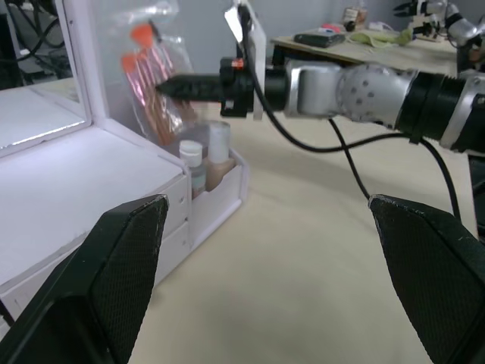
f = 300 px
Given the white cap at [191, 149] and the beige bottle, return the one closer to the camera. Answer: The white cap.
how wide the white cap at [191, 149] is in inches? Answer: About 0.9 inches.
